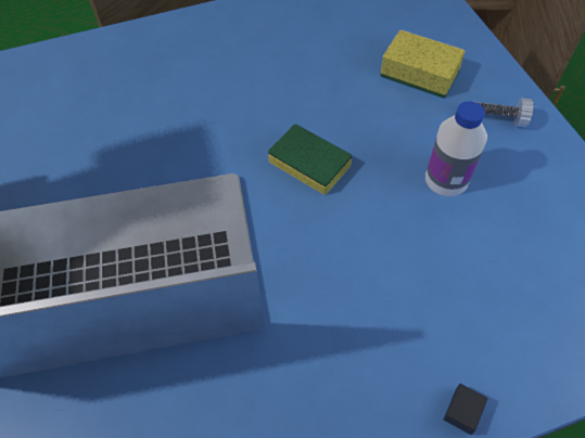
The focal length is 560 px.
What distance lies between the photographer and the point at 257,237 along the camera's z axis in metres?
0.686

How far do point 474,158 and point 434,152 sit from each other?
48 mm

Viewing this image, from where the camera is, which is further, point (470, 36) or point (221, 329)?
point (470, 36)

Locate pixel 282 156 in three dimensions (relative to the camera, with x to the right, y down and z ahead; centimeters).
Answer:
(-1.3, -8.1, 72.2)

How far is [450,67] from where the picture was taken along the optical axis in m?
0.781

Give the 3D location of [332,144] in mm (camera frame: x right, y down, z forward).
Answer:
(53, -97, 731)

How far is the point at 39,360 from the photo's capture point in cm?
56.0

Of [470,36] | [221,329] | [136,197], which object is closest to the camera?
[221,329]

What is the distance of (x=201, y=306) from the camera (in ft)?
1.626

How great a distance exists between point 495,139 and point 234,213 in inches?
14.54

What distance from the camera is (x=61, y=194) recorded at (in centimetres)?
72.6

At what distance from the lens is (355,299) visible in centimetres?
64.0

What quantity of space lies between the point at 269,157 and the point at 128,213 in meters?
0.193

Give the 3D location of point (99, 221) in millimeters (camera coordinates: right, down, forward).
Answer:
(-239, 3, 688)

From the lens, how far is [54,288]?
0.639 meters

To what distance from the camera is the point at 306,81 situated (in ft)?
2.718

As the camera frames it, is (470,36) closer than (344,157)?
No

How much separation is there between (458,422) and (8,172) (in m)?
0.634

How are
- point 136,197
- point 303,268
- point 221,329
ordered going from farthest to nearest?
point 136,197 > point 303,268 > point 221,329

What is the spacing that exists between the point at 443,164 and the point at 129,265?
0.390 m

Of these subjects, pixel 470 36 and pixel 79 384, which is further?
pixel 470 36

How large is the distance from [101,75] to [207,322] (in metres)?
0.482

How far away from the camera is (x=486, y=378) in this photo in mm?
590
